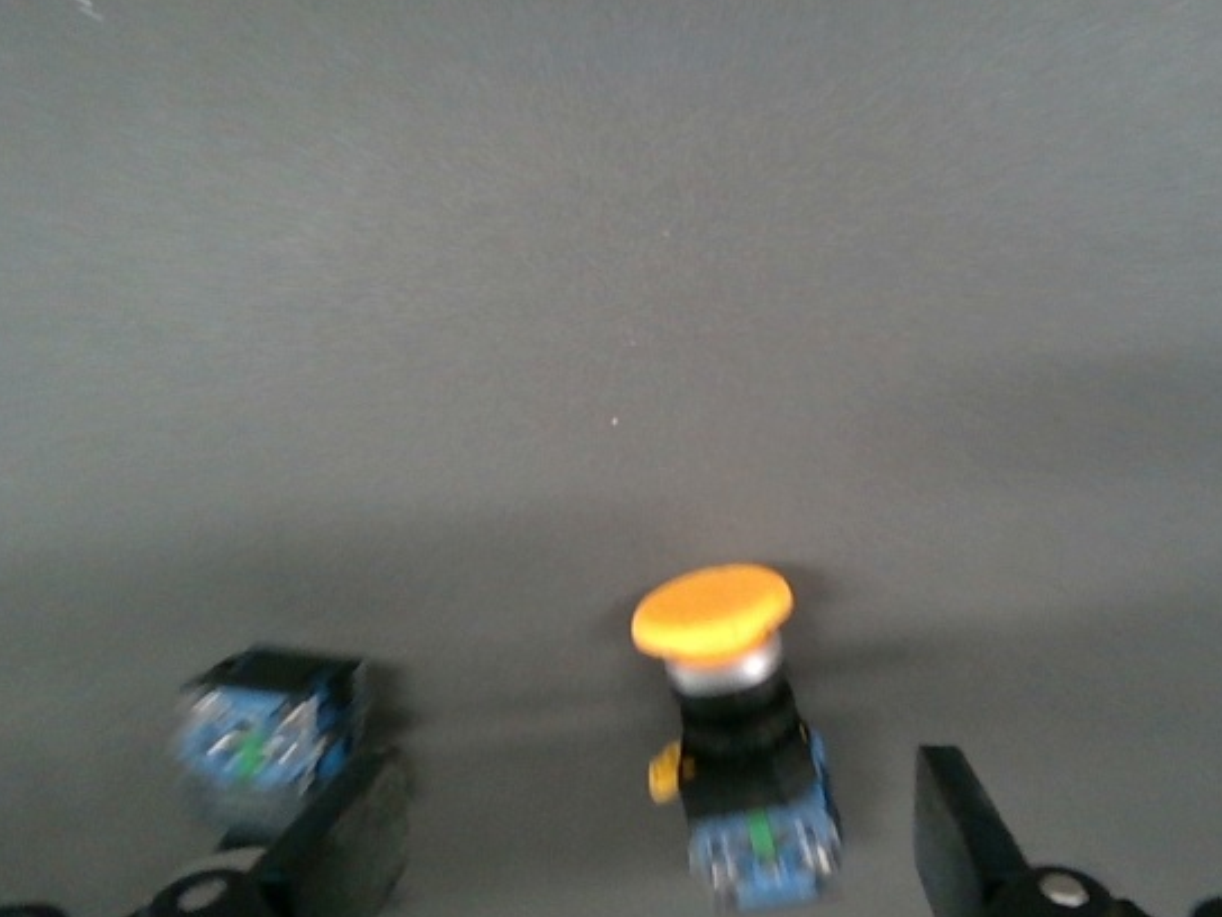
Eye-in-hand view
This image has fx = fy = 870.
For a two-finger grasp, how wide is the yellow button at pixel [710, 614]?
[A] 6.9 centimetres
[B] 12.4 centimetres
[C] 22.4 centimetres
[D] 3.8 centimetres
D
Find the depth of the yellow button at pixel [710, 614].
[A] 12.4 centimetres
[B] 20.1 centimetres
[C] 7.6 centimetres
B
